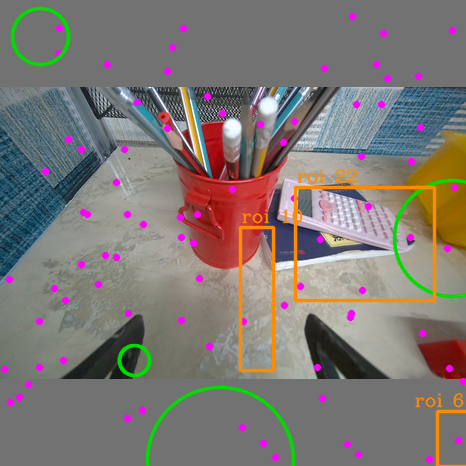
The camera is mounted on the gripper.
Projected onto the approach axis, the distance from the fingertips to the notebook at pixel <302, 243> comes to 10.5 centimeters.
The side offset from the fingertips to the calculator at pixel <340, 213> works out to 15.7 centimeters right.
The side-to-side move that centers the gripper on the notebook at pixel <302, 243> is 9.7 centimeters right.
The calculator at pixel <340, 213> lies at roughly 21.5 centimeters from the camera.
